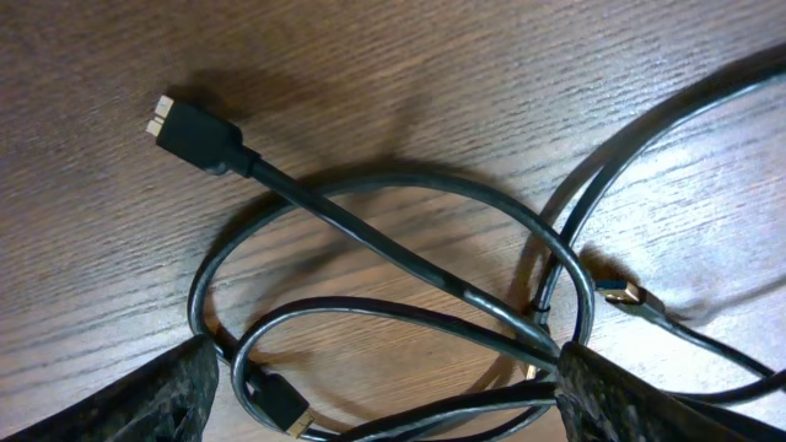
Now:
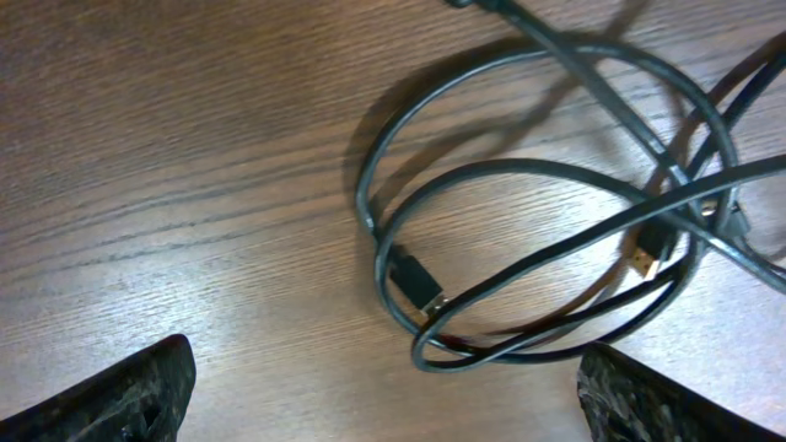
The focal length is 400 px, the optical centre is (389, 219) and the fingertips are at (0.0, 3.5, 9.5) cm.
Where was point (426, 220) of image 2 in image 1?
[280, 340]
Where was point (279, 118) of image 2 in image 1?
[93, 270]
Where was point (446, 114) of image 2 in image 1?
[265, 250]
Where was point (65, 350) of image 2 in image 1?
out of view
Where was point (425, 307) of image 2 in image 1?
[292, 428]
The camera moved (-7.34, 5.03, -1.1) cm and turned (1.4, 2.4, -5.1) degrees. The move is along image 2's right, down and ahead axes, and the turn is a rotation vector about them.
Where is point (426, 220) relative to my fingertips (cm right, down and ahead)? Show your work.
Match in image 1: (280, 340)
Lens distortion: small
With the camera's turn undone = (280, 340) rotated by (-1.4, -2.4, 5.1) degrees = (250, 341)
Disparity in x = 250 - 426 = -176 px
Pixels from centre = 250 - 389 = -139 px
Depth = (focal length * move right - pixels from centre * move ahead) / disparity = (400 * (-7.34) - (-139) * (-1.1)) / (-176) = (-2936 - 152.9) / (-176) = -3088.9 / (-176) = 17.6 cm
Right of the camera = (x - centre x) * depth / focal length = (426 - 389) * 17.6 / 400 = 1.6 cm
Down from the camera = (y - centre y) * depth / focal length = (220 - 219) * 17.6 / 400 = 0.0 cm
Offset = (right, down, depth) - fingertips = (1.6, 0.0, 17.6) - (0.0, 3.5, 9.5) = (1.6, -3.5, 8.1) cm
Would the fingertips close on that exact spot? no
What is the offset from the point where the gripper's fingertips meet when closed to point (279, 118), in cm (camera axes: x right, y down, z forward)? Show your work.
Match in image 1: (93, 270)
Lens distortion: small
With the camera's turn undone = (93, 270) rotated by (-1.4, -2.4, 5.1) degrees = (61, 254)
Disparity in x = 61 - 279 = -218 px
Pixels from centre = 61 - 389 = -328 px
Depth = (focal length * move right - pixels from centre * move ahead) / disparity = (400 * (-7.34) - (-328) * (-1.1)) / (-218) = (-2936 - 360.8) / (-218) = -3296.8 / (-218) = 15.1 cm
Right of the camera = (x - centre x) * depth / focal length = (279 - 389) * 15.1 / 400 = -4.2 cm
Down from the camera = (y - centre y) * depth / focal length = (118 - 219) * 15.1 / 400 = -3.8 cm
Offset = (right, down, depth) - fingertips = (-4.2, -3.8, 15.1) - (0.0, 3.5, 9.5) = (-4.2, -7.3, 5.6) cm
Would the fingertips close on that exact spot? no
